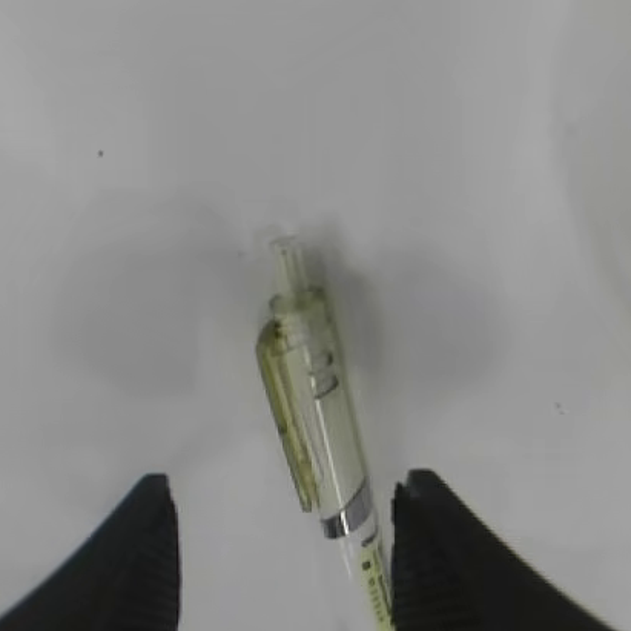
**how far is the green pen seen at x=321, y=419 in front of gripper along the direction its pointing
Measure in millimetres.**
Approximately 27 millimeters.

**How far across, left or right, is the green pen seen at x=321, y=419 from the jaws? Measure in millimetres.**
Something like 8 millimeters to the right.

